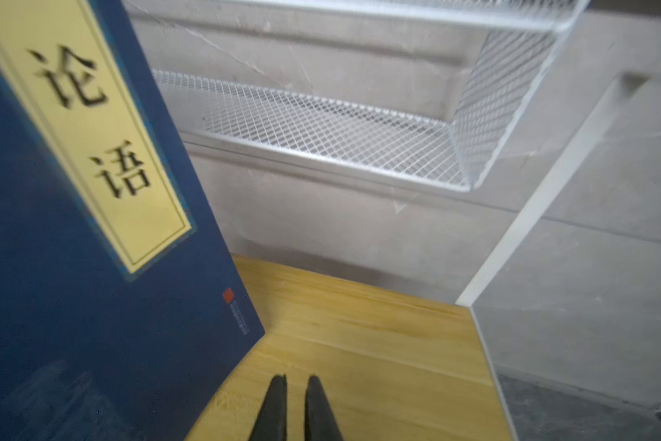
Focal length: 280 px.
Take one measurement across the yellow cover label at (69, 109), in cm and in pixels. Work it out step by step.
Real span ~ 3.0 cm
Opposite edges: (38, 129), (121, 76)
Span in the image = sqrt((121 - 38)**2 + (129 - 76)**2) = 98 px
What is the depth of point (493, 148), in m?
0.165
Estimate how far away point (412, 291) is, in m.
0.393
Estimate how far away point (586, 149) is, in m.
0.140
